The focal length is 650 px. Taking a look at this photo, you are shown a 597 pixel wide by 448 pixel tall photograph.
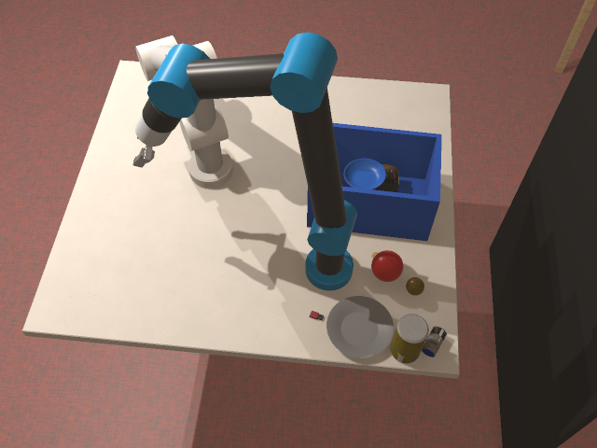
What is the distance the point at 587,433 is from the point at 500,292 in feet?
1.816

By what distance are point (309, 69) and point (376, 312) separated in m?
0.676

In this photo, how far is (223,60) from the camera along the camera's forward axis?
1.066m

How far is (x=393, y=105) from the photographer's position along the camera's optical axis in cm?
183.8

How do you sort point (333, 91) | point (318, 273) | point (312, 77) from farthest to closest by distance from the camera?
point (333, 91) → point (318, 273) → point (312, 77)

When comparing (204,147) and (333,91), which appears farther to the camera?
(333,91)

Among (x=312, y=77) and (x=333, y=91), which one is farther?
(x=333, y=91)

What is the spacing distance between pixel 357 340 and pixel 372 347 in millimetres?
38

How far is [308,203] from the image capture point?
1530 millimetres

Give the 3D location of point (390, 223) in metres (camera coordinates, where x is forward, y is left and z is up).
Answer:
(1.550, -0.221, 0.001)

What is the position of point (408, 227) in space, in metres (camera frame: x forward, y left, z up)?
(1.553, -0.264, -0.008)

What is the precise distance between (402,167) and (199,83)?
2.422ft

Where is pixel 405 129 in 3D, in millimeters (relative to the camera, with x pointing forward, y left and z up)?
(1791, -296, 262)

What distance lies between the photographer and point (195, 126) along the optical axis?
151.2cm

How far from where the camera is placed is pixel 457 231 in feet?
8.749

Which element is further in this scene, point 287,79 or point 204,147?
point 204,147

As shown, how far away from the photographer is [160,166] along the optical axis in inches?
67.67

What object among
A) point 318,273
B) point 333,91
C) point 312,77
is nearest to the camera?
point 312,77

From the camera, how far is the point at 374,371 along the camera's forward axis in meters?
2.340

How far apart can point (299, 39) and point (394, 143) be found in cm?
62.0

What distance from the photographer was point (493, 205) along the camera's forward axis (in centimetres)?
273.8

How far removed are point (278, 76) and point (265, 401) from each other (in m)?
1.546

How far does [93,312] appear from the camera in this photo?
148.8 centimetres
